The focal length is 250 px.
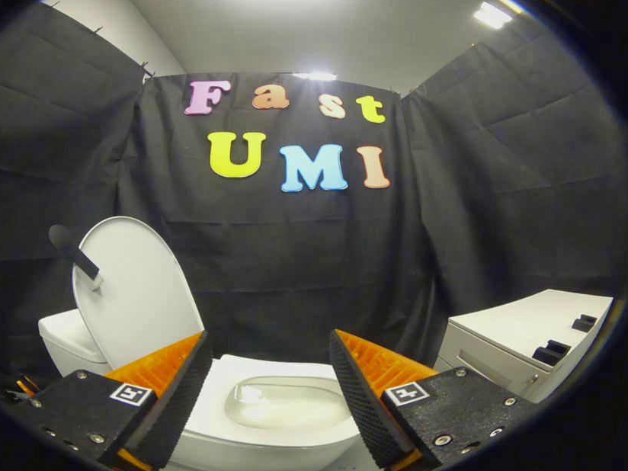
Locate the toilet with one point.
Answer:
(270, 434)

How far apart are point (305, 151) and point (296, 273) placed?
76.2 centimetres

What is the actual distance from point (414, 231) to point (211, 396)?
1.26 meters

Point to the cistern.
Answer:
[68, 342]

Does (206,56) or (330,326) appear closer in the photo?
(330,326)

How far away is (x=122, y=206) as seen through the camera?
928mm

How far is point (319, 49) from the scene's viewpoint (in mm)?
1975

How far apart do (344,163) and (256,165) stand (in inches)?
19.15

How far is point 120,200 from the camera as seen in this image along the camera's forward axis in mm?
929

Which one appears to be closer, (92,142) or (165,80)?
(92,142)

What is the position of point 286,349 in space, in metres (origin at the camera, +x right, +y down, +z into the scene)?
(-0.118, 0.639, 1.099)

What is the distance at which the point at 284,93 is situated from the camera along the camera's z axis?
1353 millimetres

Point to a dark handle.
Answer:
(76, 254)

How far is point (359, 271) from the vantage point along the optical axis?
126.7 centimetres

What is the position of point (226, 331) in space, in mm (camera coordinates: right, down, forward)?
(-390, 515, 1032)

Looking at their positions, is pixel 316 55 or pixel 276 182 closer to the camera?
pixel 276 182

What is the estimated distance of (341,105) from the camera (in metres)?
1.42

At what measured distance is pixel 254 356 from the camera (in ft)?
3.45

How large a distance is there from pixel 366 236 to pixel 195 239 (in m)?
0.86

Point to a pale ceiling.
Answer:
[392,30]

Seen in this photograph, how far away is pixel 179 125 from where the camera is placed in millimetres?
1098

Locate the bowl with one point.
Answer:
(282, 403)

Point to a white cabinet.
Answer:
(514, 334)
